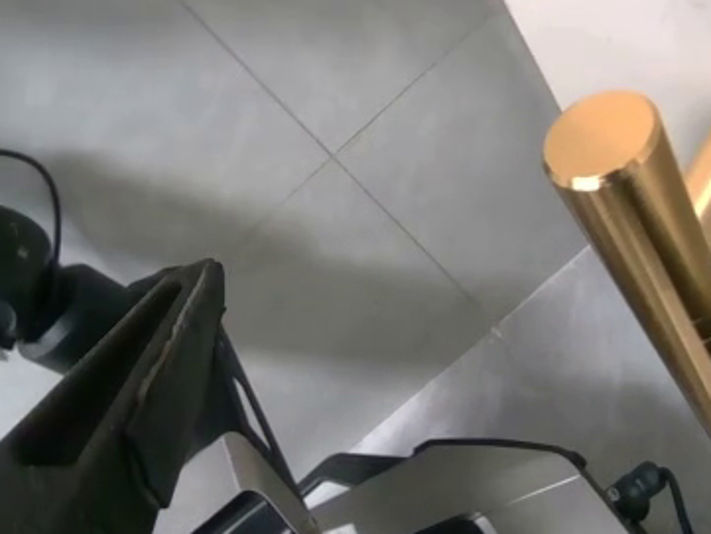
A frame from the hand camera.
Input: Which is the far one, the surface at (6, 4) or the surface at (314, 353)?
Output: the surface at (314, 353)
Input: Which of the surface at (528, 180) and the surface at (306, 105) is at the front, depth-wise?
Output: the surface at (306, 105)
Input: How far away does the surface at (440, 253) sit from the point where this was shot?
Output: 30.5 inches
